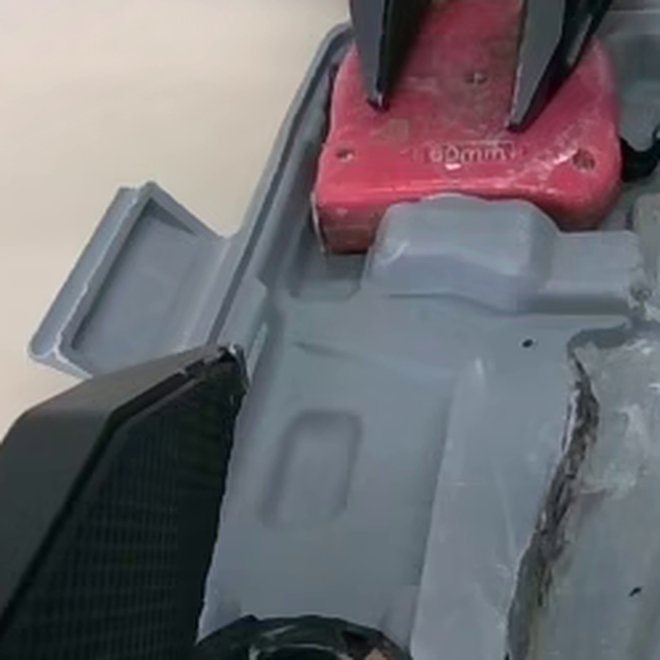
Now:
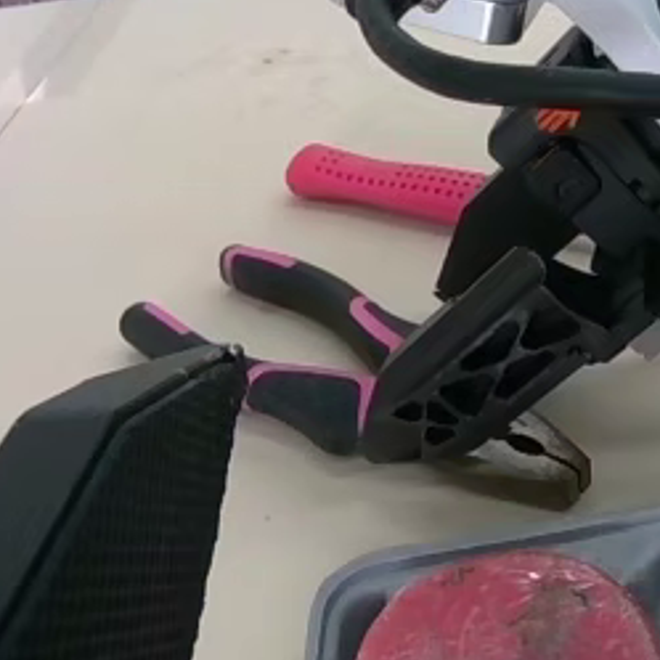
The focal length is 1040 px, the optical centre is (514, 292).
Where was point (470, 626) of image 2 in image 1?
[450, 43]
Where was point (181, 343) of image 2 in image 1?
out of view
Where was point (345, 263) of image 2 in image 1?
out of view
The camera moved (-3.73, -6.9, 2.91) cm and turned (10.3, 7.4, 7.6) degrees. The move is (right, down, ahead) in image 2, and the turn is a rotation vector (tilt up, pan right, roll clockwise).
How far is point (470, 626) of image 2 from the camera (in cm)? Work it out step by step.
Same point in image 1: (450, 43)
Lens distortion: small
With the camera's turn undone = (450, 43) rotated by (-10.3, -7.4, -7.6) degrees = (297, 251)
Parallax in y = 251 - 626 = -375 px
Pixels from centre = 251 - 292 = -41 px
Depth = (focal length * move down - pixels from centre * move ahead) / parallax = (1040 * (-6.9) - (-41) * 2.91) / (-375) = (-7176 - (-119.31)) / (-375) = -7056.69 / (-375) = 18.8 cm
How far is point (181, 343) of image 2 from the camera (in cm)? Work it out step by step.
Same point in image 1: out of view, so can't triangulate
Depth ≈ 30.0 cm
